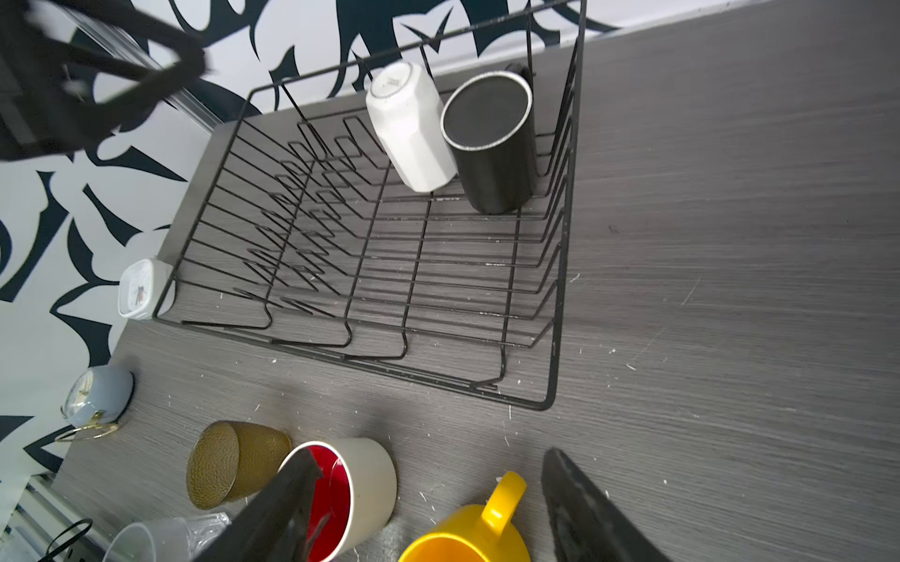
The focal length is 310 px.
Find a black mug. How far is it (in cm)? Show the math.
Location: (489, 112)
Endpoints: (447, 142), (534, 136)
Size in the image = sqrt((534 - 447)^2 + (142 - 136)^2) = 87 px
Actual size ≈ 7.7 cm
Distance from the camera = focal length * actual size / size in the image = 310 * 7.7 / 87 = 27.4 cm
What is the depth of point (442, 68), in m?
0.529
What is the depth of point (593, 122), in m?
0.369
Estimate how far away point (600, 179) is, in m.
0.341
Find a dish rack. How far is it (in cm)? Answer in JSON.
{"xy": [339, 268], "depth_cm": 43.5}
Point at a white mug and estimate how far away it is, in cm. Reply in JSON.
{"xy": [404, 104], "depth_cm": 30.6}
